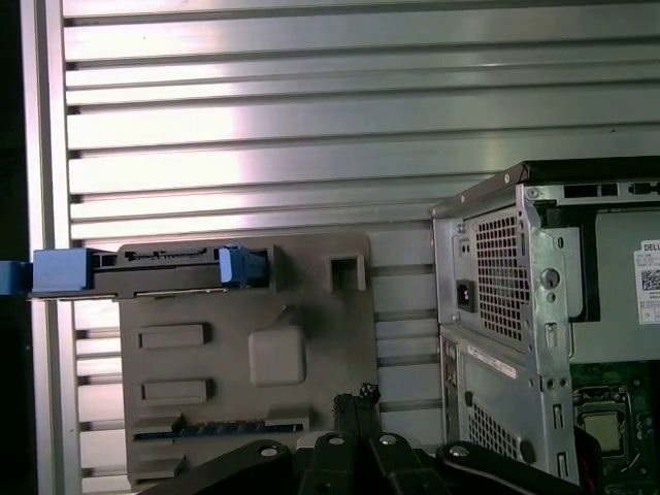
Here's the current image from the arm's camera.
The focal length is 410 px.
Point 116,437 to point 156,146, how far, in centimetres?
25.7 cm

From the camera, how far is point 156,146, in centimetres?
36.2 cm

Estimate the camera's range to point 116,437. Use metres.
0.351 m

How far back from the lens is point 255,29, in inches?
14.4 in

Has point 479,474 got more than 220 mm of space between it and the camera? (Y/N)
N

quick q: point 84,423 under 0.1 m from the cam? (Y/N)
N

